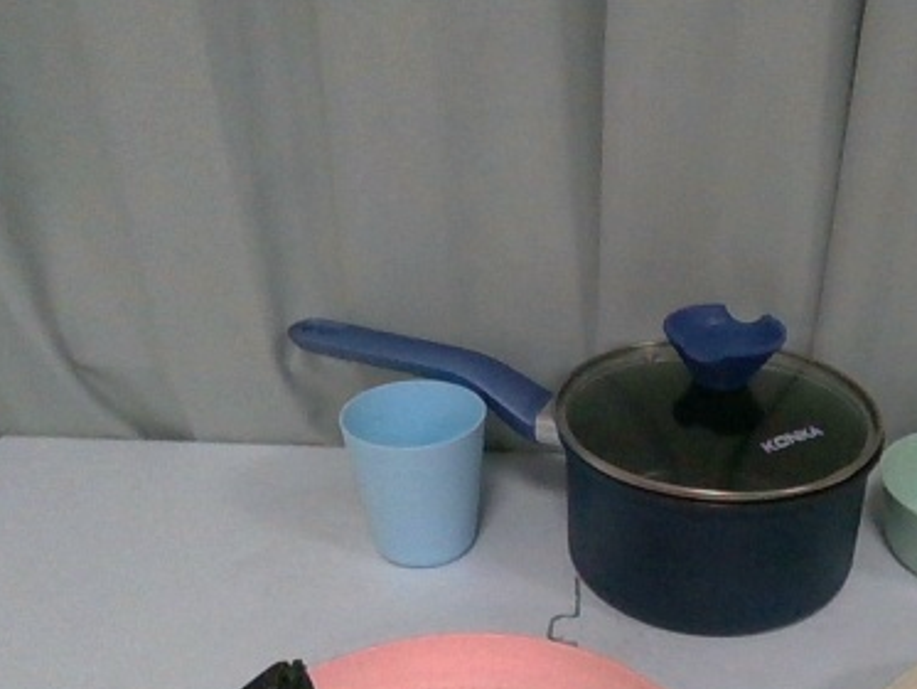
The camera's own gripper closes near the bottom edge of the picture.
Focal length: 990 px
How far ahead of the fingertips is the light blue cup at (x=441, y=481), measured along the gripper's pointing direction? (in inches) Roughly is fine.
14 in
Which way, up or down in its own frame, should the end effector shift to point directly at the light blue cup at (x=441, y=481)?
down
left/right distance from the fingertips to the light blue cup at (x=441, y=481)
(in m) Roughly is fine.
left 0.09 m
